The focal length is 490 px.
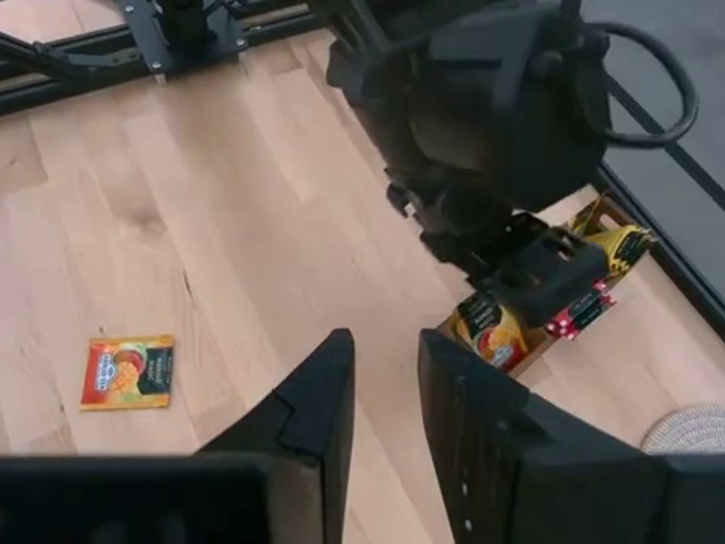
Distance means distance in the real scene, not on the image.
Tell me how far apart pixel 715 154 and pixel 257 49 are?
1.87 m

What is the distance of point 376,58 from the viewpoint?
224mm

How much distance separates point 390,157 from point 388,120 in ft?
0.09

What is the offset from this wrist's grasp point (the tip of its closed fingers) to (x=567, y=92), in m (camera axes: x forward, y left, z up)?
(0.089, -0.075, 0.090)

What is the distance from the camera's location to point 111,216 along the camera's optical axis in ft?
1.66

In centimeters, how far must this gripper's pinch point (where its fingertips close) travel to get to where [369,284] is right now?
40.1

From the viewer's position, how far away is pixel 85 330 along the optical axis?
0.45 m

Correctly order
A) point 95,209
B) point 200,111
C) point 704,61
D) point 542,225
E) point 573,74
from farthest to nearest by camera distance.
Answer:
point 704,61 > point 200,111 > point 95,209 > point 542,225 > point 573,74

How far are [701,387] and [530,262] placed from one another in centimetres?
35.3

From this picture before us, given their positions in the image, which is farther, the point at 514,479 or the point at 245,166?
the point at 245,166

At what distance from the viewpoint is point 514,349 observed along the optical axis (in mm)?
449

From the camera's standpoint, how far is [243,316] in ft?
1.57

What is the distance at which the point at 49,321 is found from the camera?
0.45 metres

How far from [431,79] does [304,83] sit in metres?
0.44

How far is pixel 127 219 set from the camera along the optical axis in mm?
508

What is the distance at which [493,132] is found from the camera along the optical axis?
0.630 ft

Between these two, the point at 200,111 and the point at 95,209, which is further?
the point at 200,111

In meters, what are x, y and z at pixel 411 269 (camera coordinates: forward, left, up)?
(0.524, -0.052, 0.003)

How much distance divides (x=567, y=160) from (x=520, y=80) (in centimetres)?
4.4

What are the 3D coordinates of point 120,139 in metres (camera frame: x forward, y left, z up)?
(0.549, 0.277, 0.151)

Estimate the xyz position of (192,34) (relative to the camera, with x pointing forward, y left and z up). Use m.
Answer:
(0.584, 0.206, 0.288)

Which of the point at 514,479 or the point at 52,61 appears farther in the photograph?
the point at 52,61

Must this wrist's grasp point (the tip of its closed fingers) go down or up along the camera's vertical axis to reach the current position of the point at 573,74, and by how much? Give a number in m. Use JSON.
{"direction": "up", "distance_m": 0.096}

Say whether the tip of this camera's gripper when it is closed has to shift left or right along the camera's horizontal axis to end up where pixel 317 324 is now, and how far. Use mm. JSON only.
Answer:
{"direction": "left", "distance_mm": 52}

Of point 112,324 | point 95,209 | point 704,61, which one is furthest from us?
point 704,61

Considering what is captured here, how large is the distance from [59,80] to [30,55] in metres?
0.04

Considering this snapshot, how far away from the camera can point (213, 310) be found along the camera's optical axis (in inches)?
18.79
